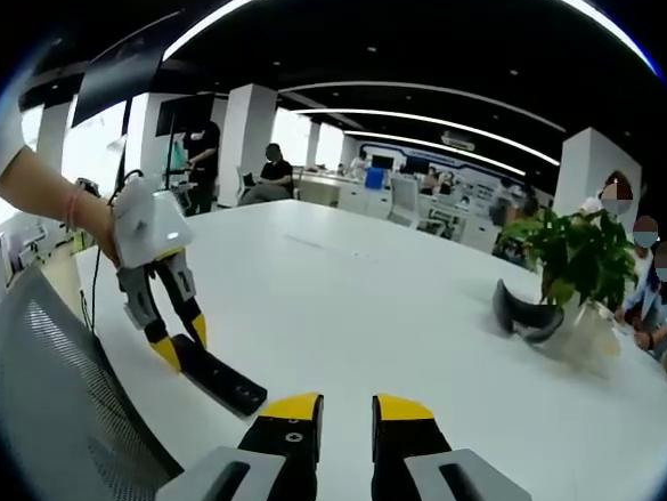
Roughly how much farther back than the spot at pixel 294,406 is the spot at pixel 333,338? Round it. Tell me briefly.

Something like 23 cm.

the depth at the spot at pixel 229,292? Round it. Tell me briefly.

I'd estimate 39 cm.

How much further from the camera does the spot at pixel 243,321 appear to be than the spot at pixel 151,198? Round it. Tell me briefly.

Just about 17 cm.

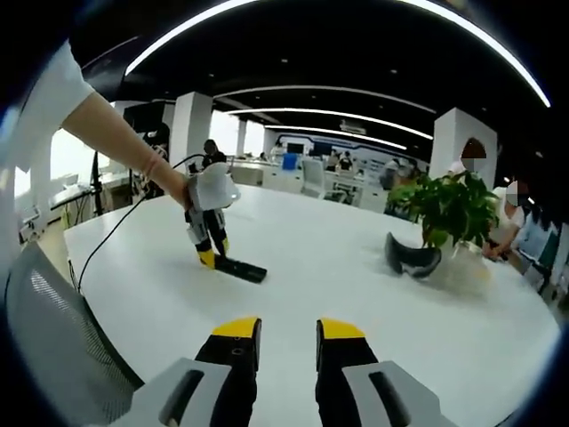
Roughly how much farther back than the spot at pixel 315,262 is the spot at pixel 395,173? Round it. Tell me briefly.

Something like 229 cm.

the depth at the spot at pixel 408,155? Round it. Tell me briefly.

I'd estimate 383 cm.

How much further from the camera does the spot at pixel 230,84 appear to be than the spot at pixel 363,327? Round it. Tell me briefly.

Just about 257 cm.

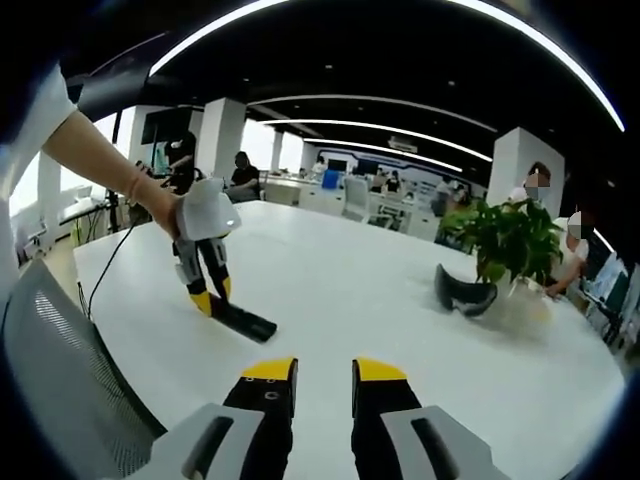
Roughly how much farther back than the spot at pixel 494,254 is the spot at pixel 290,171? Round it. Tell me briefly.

Something like 425 cm.

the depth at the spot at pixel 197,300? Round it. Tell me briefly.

I'd estimate 28 cm.

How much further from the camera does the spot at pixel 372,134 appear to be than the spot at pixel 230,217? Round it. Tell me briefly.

Just about 399 cm.

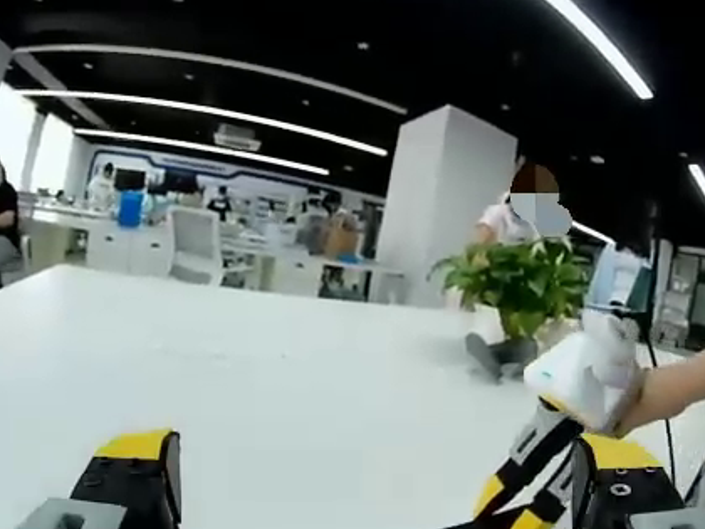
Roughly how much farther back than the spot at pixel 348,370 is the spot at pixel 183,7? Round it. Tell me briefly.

Something like 139 cm.

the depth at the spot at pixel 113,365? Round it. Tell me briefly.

I'd estimate 41 cm.

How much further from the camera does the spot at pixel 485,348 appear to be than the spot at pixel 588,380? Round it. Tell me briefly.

Just about 46 cm.

